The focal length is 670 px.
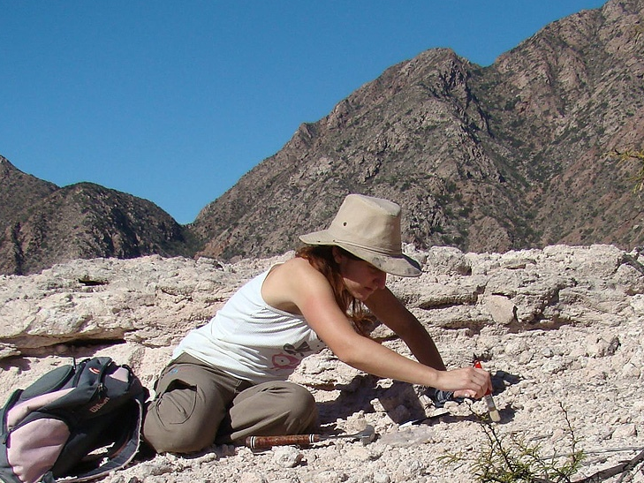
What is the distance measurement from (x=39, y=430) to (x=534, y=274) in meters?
3.06

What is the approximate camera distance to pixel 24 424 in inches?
122

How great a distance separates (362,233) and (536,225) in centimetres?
2829

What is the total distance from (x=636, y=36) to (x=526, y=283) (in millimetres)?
1708

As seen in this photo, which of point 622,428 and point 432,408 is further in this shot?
point 432,408

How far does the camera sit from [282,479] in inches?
114

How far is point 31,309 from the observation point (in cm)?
461

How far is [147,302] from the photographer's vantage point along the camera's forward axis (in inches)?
183

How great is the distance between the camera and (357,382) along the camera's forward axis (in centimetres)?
408

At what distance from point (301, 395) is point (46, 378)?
1.31m

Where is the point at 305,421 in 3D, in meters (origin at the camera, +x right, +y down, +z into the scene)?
(-0.09, 0.91, 3.40)

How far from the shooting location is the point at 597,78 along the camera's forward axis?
41.6 meters

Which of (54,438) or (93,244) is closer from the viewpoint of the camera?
(54,438)

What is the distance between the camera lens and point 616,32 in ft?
145

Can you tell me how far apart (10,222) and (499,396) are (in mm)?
29789

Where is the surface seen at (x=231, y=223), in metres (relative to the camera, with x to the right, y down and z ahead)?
(-5.06, -0.98, 37.11)

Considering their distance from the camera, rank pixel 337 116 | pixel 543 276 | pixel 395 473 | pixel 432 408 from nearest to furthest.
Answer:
1. pixel 395 473
2. pixel 432 408
3. pixel 543 276
4. pixel 337 116

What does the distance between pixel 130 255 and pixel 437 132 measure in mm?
21288

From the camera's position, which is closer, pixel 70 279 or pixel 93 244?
pixel 70 279

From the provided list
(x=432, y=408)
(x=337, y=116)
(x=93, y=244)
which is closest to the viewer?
(x=432, y=408)

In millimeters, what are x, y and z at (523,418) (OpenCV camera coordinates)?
(975, 862, 3322)

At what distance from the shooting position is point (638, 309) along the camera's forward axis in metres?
4.16

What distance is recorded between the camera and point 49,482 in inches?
120
